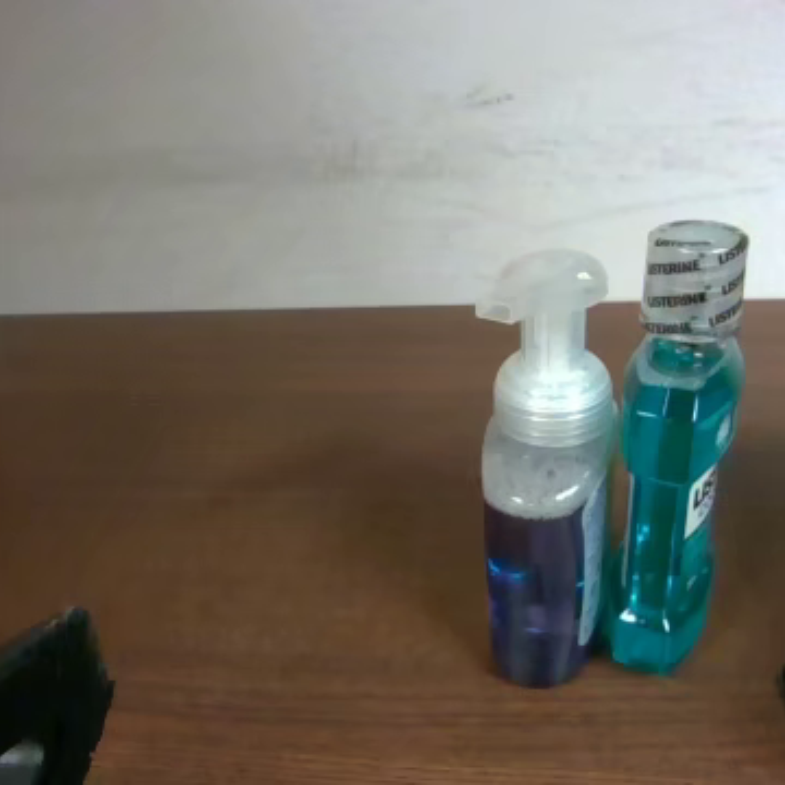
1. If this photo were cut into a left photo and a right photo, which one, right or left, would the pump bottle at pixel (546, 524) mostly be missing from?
left
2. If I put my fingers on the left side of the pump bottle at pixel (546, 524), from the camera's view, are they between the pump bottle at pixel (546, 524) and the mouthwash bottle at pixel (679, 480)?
no
